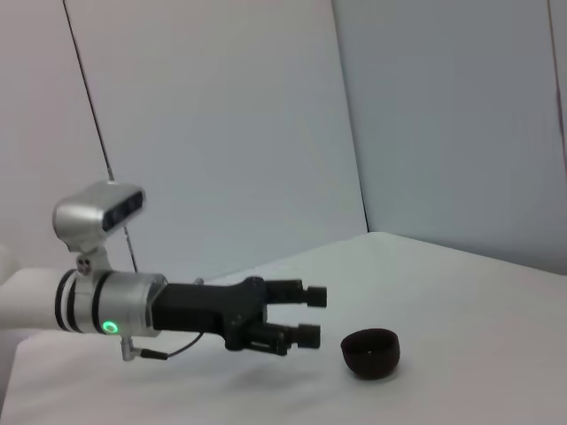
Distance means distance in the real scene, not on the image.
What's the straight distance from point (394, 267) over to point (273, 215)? It comes to 9.3 inches.
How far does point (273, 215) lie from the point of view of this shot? Point (273, 215) sits about 34.9 inches away.
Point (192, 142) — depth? 32.1 inches from the camera.
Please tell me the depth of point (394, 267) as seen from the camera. Point (394, 267) sits about 29.2 inches away.
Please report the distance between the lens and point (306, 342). Somewhere near 17.5 inches.
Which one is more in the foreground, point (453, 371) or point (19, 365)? Should be point (453, 371).
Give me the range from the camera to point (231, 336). Somewhere near 17.0 inches.
